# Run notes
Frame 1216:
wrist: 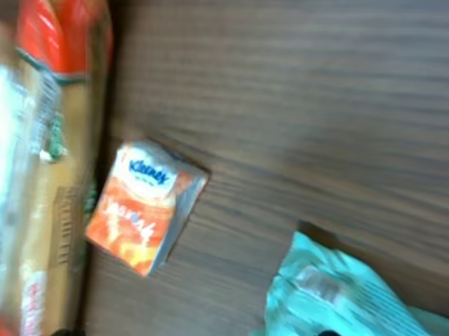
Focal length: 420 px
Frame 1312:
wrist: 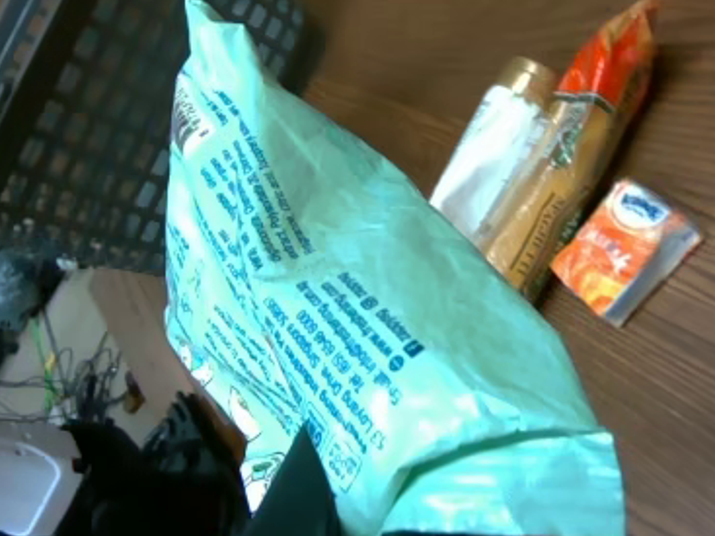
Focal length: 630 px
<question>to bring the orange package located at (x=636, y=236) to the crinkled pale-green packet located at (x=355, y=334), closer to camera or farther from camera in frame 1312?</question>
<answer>closer</answer>
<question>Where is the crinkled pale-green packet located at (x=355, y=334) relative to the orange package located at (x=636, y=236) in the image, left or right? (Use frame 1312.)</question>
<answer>left</answer>
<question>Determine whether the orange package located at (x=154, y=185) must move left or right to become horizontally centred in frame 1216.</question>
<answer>right</answer>
